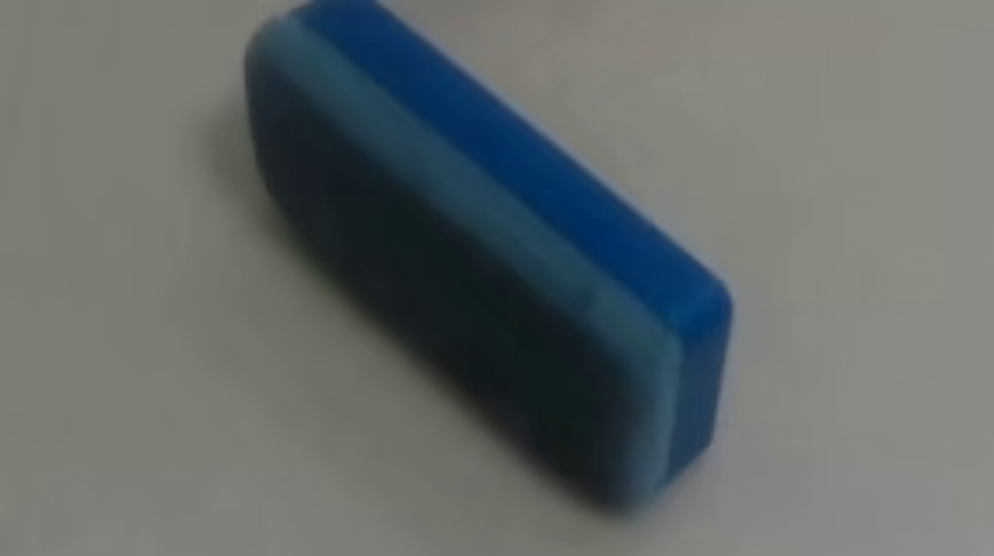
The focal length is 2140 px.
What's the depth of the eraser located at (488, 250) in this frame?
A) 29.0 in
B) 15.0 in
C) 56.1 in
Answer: B)
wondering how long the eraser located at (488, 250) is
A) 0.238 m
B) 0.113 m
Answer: B)
